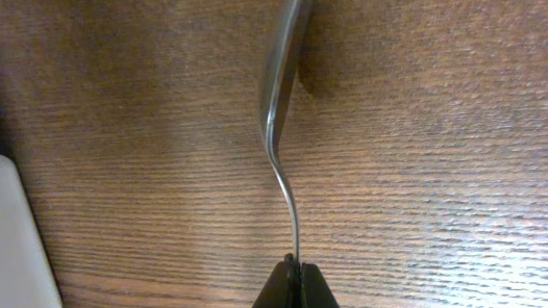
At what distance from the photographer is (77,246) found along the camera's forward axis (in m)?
0.16

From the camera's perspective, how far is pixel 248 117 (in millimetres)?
125

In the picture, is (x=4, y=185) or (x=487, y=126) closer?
(x=487, y=126)

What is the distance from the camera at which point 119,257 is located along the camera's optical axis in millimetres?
155

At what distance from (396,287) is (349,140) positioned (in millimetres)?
58

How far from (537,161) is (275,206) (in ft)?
0.29

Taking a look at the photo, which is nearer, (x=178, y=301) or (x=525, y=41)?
(x=525, y=41)

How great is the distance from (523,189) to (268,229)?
0.295ft

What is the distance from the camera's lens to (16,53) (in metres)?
0.15

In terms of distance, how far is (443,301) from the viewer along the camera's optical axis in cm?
12.0

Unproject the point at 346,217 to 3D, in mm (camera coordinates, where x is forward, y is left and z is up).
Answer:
(123, -27, -24)

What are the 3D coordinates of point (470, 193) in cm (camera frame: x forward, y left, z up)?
(10.9, -6.6, -1.3)

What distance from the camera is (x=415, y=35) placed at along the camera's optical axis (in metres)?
0.10

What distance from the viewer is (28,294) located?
0.490 feet

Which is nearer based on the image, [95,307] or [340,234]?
[340,234]

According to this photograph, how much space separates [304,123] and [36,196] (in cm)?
12.9

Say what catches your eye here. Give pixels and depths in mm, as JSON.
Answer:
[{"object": "metal utensil", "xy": [279, 84], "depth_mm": 114}]

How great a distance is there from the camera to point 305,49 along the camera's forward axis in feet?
0.37
